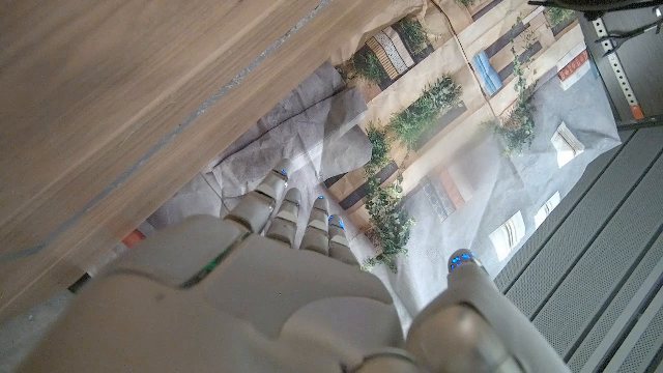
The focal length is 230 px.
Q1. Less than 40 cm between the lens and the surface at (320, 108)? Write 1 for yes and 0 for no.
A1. 0

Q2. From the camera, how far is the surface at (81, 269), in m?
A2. 0.463 m

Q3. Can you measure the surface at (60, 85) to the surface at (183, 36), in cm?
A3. 9.2 cm

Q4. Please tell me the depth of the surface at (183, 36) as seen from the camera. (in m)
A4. 0.202 m

